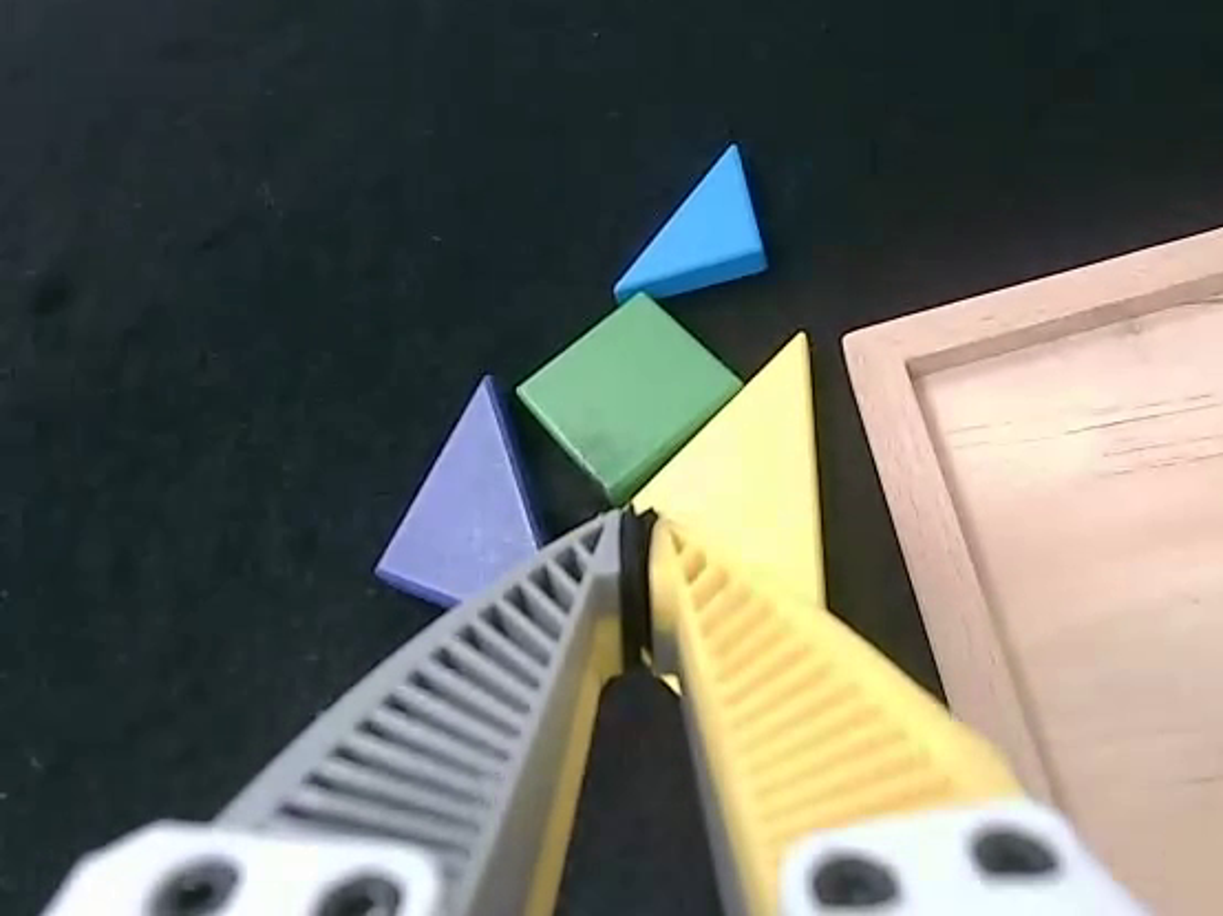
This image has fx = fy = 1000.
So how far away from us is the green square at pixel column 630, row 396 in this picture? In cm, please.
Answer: Looks like 20.0 centimeters.
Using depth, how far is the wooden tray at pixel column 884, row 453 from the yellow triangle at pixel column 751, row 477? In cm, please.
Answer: 2.5 centimeters or so.
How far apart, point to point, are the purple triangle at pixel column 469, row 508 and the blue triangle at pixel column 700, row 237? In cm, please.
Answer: They're about 7.6 centimeters apart.
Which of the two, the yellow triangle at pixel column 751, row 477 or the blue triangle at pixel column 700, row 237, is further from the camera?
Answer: The blue triangle, by depth.
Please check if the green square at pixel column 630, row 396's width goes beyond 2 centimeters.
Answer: Yes
